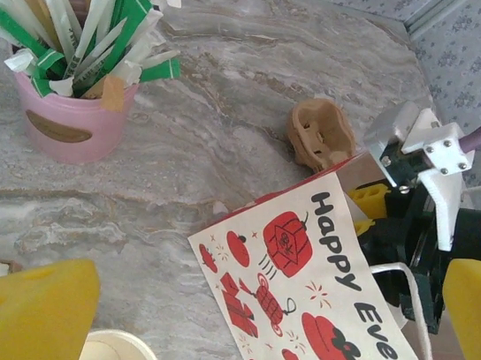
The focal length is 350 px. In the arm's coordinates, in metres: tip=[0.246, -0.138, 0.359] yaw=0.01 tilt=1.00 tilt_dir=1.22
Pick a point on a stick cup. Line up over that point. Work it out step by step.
Stick cup: pixel (72, 117)
Spot straight below the gripper: (116, 310)
Error right in the picture ≈ -0.078 m
Error up in the picture ≈ 0.148 m
Picture right, in the arm's axes = (cos(yaw), sin(yaw)) = (cos(0.01), sin(0.01)) = (1.000, 0.010)
Picture up, in the arm's axes = (-sin(yaw), cos(yaw)) = (-0.010, 1.000)
Move = error right × picture right + error up × picture up = -0.078 × (1.000, 0.010) + 0.148 × (-0.010, 1.000) = (-0.079, 0.147) m
New position = tip + move = (0.246, -0.138) + (-0.079, 0.147) = (0.167, 0.009) m
Length of the move = √((-0.079)² + 0.147²) = 0.167 m
Lined up before the move (within 0.02 m)? 0.167 ≥ 0.02, so no
